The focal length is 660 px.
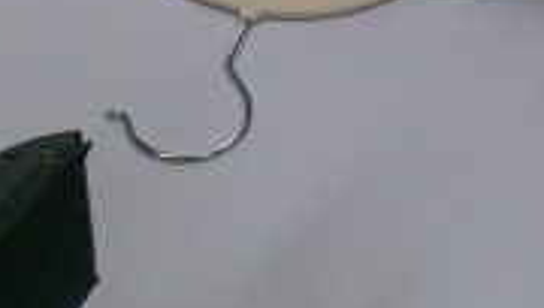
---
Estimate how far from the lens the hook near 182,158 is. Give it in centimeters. 23.3 cm
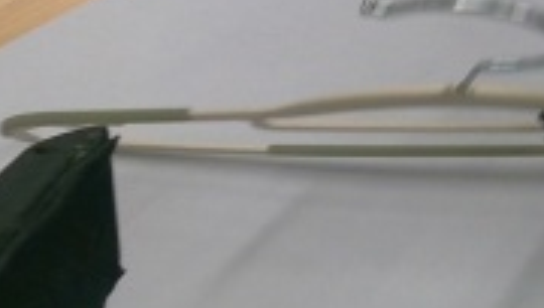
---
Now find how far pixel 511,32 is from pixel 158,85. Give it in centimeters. 23.0 cm
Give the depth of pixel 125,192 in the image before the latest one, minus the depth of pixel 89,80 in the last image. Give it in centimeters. -17.0 cm
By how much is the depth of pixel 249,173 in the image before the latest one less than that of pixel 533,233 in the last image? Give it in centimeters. 8.5 cm
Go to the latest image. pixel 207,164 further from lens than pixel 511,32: No
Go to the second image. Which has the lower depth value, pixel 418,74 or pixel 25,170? Pixel 25,170
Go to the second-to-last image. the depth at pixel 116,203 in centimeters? 22.2 cm
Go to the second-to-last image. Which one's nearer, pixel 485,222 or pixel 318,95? Pixel 485,222
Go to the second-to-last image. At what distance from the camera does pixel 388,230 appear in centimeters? 21.5 cm
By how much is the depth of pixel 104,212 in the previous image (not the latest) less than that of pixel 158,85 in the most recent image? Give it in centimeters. 17.1 cm
